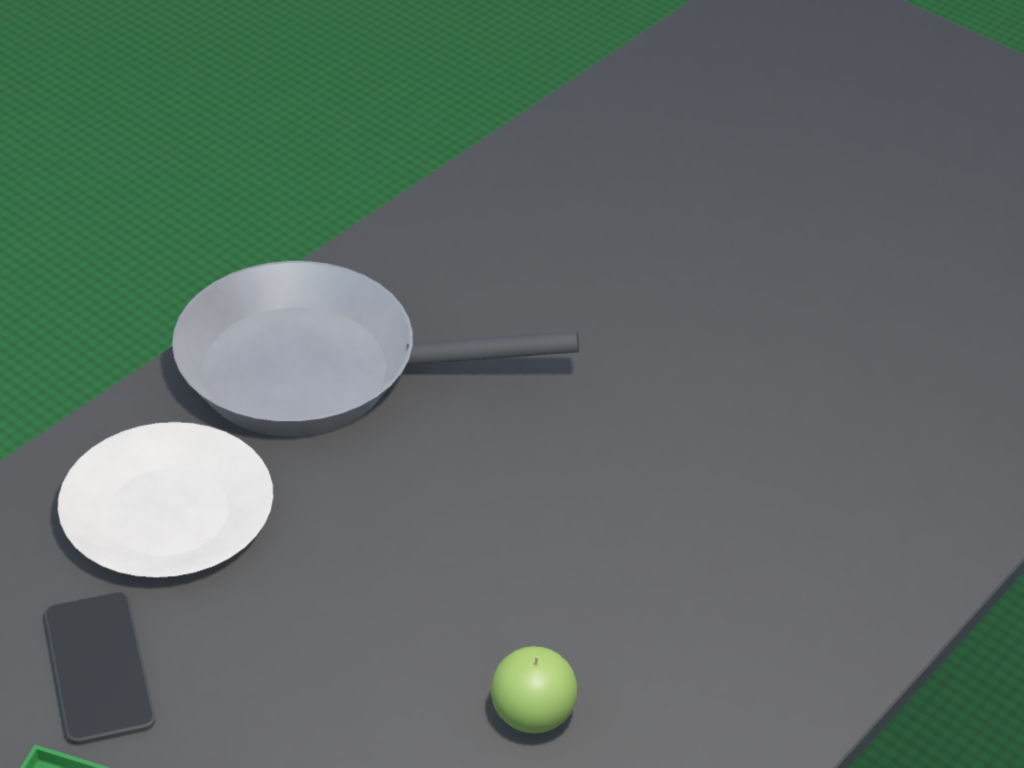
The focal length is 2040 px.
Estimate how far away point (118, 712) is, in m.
1.746
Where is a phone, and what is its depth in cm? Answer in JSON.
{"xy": [99, 668], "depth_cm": 178.0}
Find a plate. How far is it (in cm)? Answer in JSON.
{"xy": [165, 499], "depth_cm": 193.5}
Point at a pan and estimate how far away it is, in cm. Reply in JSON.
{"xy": [313, 346], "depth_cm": 210.0}
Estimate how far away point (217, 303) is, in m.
2.105
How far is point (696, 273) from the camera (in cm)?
221.6
